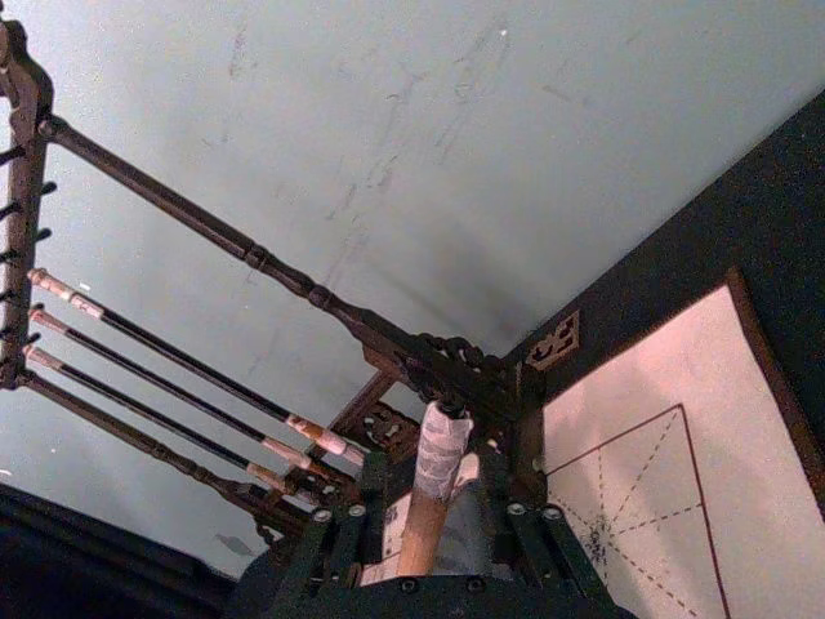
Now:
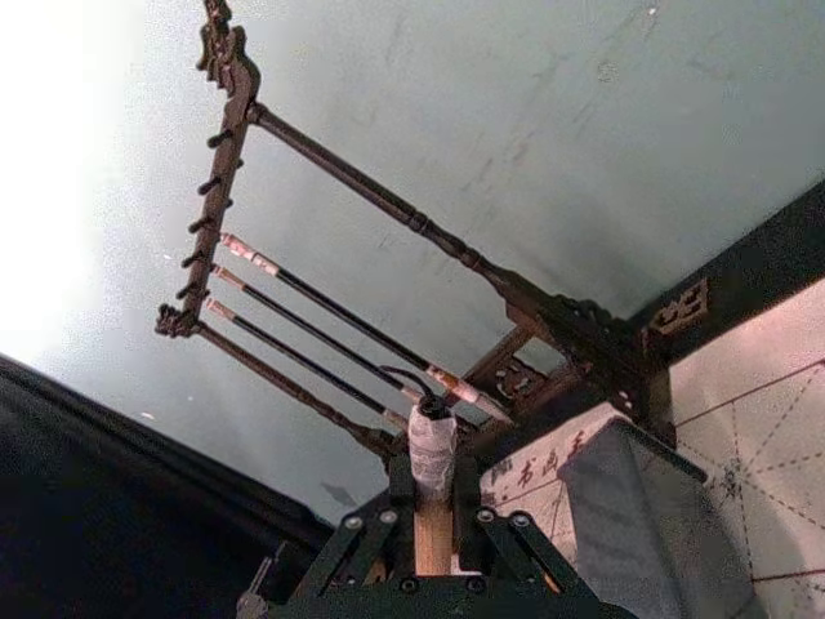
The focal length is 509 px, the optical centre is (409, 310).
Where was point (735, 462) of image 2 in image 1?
[600, 519]
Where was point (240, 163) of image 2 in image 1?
[48, 188]
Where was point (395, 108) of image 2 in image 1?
[245, 128]
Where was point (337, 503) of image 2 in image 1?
[234, 554]
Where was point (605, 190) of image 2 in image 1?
[475, 218]
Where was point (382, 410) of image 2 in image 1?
[245, 465]
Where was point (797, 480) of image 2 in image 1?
[656, 543]
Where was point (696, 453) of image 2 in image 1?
[565, 507]
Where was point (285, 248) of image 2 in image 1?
[142, 281]
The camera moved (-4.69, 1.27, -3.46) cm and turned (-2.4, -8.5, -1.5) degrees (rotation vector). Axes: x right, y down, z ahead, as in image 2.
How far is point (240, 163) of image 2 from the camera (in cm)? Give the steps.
In image 1: (48, 188)
Lens distortion: small
Corrected for the turn = (48, 188) rotated by (2.4, 8.5, 1.5) degrees = (152, 169)
Disparity in x = 152 - 240 = -88 px
Pixels from centre = 152 - 409 = -257 px
Depth = (focal length · move right - pixels from centre · move ahead) / disparity = (509 · (-4.69) - (-257) · (-3.46)) / (-88) = (-2387.21 - 889.22) / (-88) = -3276.43 / (-88) = 37.2 cm
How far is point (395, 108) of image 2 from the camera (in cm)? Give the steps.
In image 1: (245, 128)
Lens distortion: small
Corrected for the turn = (245, 128) rotated by (2.4, 8.5, 1.5) degrees = (328, 107)
Disparity in x = 328 - 395 = -67 px
Pixels from centre = 328 - 409 = -81 px
Depth = (focal length · move right - pixels from centre · move ahead) / disparity = (509 · (-4.69) - (-81) · (-3.46)) / (-67) = (-2387.21 - 280.26) / (-67) = -2667.47 / (-67) = 39.8 cm
